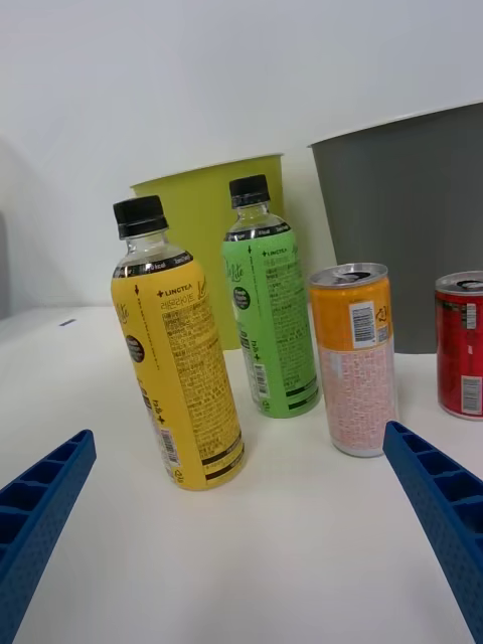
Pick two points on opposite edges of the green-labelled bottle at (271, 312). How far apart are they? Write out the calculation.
Actual span: about 20.4 cm
Edge pixels: (246, 177), (290, 415)
Span in pixels = sqrt((290 - 246)^2 + (415 - 177)^2) = 242 px
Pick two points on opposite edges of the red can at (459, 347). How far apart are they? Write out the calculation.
Actual span: about 11.1 cm
Edge pixels: (459, 273), (459, 416)
Span in pixels = 416 - 273 = 143 px
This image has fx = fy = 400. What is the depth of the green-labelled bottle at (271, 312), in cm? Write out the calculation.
Depth = focal length * actual span / span in pixels = 400 * 20.4 / 242 = 33.7 cm
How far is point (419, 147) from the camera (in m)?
0.328
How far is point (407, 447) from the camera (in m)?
0.127
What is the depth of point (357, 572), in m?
0.208
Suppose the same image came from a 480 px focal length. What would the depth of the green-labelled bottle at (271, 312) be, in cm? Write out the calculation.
Depth = focal length * actual span / span in pixels = 480 * 20.4 / 242 = 40.5 cm
